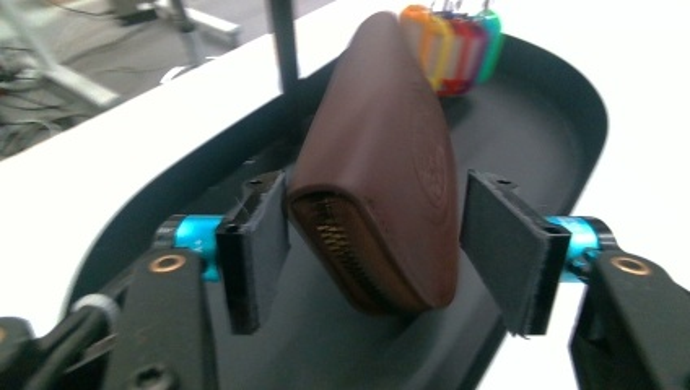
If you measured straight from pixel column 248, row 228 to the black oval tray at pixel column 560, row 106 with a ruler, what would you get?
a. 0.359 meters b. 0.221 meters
b. 0.221 meters
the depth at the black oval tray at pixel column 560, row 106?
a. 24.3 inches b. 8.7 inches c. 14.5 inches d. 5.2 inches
b. 8.7 inches
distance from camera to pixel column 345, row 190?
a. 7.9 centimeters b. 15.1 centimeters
a. 7.9 centimeters
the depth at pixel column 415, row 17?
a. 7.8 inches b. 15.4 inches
a. 7.8 inches
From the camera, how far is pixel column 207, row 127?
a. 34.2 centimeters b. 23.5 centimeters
b. 23.5 centimeters
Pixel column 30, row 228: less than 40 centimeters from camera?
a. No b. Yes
b. Yes
